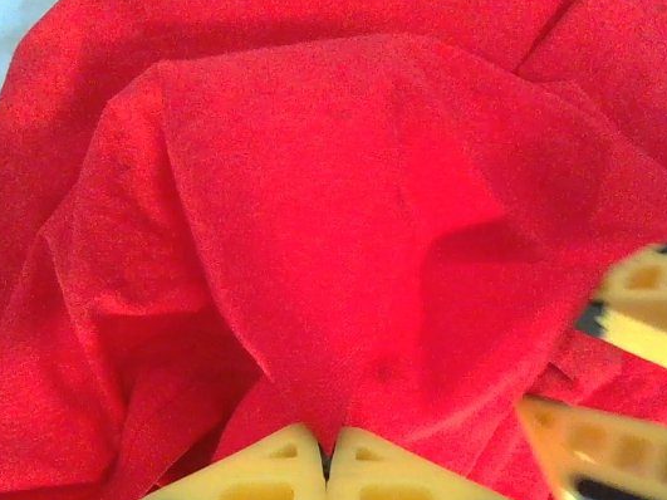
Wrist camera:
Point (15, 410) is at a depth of 6 in.
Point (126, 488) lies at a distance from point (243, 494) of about 4 in.
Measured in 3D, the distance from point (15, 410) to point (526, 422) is 7 in.
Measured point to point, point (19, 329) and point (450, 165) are 7 in apart.
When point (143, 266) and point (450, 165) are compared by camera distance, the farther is point (450, 165).
